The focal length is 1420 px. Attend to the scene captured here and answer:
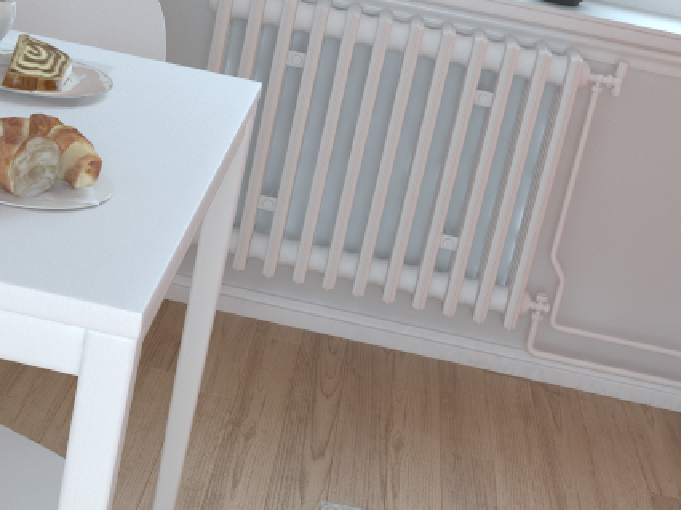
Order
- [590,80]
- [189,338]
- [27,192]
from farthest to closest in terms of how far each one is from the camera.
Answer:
[590,80] > [189,338] > [27,192]

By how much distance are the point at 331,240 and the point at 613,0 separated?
80 centimetres

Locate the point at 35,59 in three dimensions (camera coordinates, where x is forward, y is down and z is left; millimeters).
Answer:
(1652, -231, 361)

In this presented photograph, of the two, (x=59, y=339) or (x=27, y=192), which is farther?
(x=27, y=192)

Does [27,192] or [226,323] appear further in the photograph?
[226,323]

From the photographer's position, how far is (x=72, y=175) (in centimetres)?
132

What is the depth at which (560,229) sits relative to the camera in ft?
9.67

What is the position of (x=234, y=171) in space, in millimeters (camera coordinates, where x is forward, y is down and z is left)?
(1888, -111, 142)

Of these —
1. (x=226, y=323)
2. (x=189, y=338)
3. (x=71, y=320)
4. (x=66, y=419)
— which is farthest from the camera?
(x=226, y=323)

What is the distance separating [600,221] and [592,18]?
0.45 meters

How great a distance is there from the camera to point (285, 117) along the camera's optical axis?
298 cm

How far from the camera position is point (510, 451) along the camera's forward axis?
2776 mm

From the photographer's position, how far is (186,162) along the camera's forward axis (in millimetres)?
1489

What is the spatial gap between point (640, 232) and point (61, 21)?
1375mm

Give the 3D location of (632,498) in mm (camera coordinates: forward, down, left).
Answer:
(2706, 448, -539)

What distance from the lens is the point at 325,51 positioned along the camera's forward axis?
2929 millimetres

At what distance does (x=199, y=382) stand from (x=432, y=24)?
3.83 ft

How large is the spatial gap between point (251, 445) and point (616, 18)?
1112mm

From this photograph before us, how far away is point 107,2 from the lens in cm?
222

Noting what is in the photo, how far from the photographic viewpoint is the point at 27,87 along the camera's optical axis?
161 cm

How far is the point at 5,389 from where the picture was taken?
2.57 m

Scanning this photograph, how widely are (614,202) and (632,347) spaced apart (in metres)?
0.31

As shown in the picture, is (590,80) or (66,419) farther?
(590,80)
